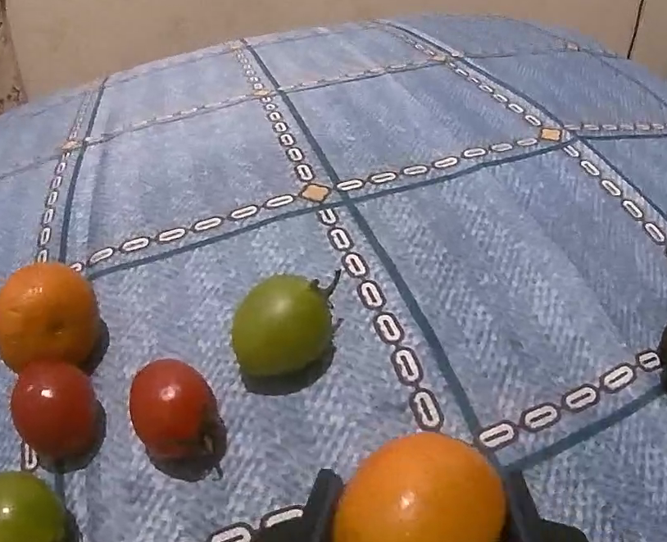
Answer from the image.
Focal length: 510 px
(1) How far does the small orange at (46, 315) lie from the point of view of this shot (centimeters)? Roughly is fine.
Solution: 14
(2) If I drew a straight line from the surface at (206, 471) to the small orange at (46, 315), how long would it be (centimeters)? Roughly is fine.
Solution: 7
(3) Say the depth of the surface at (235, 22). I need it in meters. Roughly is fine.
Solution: 0.96
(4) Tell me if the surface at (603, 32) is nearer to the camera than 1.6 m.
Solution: yes
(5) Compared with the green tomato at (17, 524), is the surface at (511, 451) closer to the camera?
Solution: no
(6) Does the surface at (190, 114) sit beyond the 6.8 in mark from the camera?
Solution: yes
